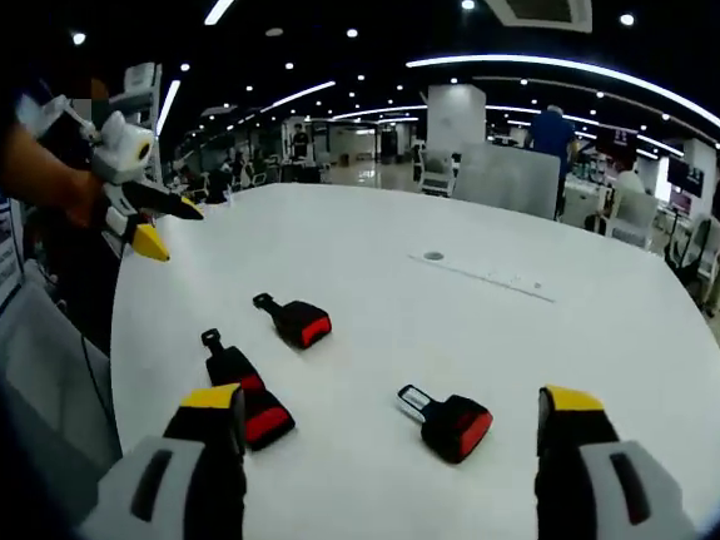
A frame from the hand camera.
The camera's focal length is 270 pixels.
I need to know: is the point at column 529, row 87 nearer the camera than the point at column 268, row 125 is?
yes

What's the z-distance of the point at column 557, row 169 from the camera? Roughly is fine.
0.8 meters

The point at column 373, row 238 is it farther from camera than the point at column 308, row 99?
no

